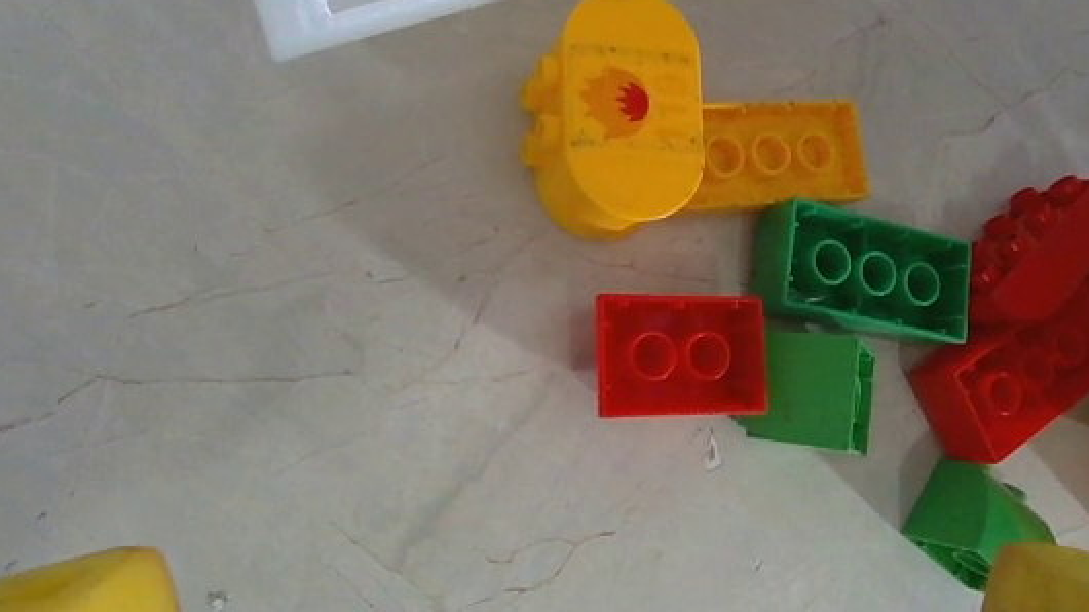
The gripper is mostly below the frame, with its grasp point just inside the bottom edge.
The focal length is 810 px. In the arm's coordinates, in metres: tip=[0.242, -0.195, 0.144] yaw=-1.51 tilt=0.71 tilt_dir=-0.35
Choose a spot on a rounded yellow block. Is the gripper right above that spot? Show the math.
Rounded yellow block: pixel (613, 148)
Spot straight below the gripper: (419, 505)
Error right in the image ≈ 0.041 m
Error up in the image ≈ 0.090 m
Image right, in the arm's axes = (cos(yaw), sin(yaw)) = (cos(-1.51), sin(-1.51)) = (0.061, -0.998)
Image up, in the arm's axes = (-sin(yaw), cos(yaw)) = (0.998, 0.061)
Move = error right · image right + error up · image up = 0.041 · (0.061, -0.998) + 0.090 · (0.998, 0.061) = (0.092, -0.035) m
Target = tip + move = (0.242, -0.195) + (0.092, -0.035) = (0.334, -0.230) m
Distance to move = √(0.092² + (-0.035)²) = 0.098 m
Lined up (within 0.02 m)? 0.098 ≥ 0.02, so no
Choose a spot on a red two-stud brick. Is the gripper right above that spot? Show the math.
Red two-stud brick: pixel (677, 356)
Spot straight below the gripper: (419, 505)
Error right in the image ≈ 0.063 m
Error up in the image ≈ 0.039 m
Image right, in the arm's axes = (cos(yaw), sin(yaw)) = (cos(-1.51), sin(-1.51)) = (0.061, -0.998)
Image up, in the arm's axes = (-sin(yaw), cos(yaw)) = (0.998, 0.061)
Move = error right · image right + error up · image up = 0.063 · (0.061, -0.998) + 0.039 · (0.998, 0.061) = (0.043, -0.060) m
Target = tip + move = (0.242, -0.195) + (0.043, -0.060) = (0.285, -0.255) m
Distance to move = √(0.043² + (-0.060)²) = 0.074 m
Lined up (within 0.02 m)? 0.074 ≥ 0.02, so no
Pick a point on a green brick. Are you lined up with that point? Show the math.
Green brick: pixel (964, 518)
Spot straight below the gripper: (419, 505)
Error right in the image ≈ 0.156 m
Error up in the image ≈ -0.006 m
Image right, in the arm's axes = (cos(yaw), sin(yaw)) = (cos(-1.51), sin(-1.51)) = (0.061, -0.998)
Image up, in the arm's axes = (-sin(yaw), cos(yaw)) = (0.998, 0.061)
Move = error right · image right + error up · image up = 0.156 · (0.061, -0.998) + (-0.006) · (0.998, 0.061) = (0.004, -0.156) m
Target = tip + move = (0.242, -0.195) + (0.004, -0.156) = (0.246, -0.351) m
Distance to move = √(0.004² + (-0.156)²) = 0.156 m
Lined up (within 0.02 m)? 0.156 ≥ 0.02, so no
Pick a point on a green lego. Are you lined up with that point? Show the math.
Green lego: pixel (855, 272)
Spot straight below the gripper: (419, 505)
Error right in the image ≈ 0.120 m
Error up in the image ≈ 0.065 m
Image right, in the arm's axes = (cos(yaw), sin(yaw)) = (cos(-1.51), sin(-1.51)) = (0.061, -0.998)
Image up, in the arm's axes = (-sin(yaw), cos(yaw)) = (0.998, 0.061)
Move = error right · image right + error up · image up = 0.120 · (0.061, -0.998) + 0.065 · (0.998, 0.061) = (0.072, -0.116) m
Target = tip + move = (0.242, -0.195) + (0.072, -0.116) = (0.314, -0.311) m
Distance to move = √(0.072² + (-0.116)²) = 0.137 m
Lined up (within 0.02 m)? 0.137 ≥ 0.02, so no
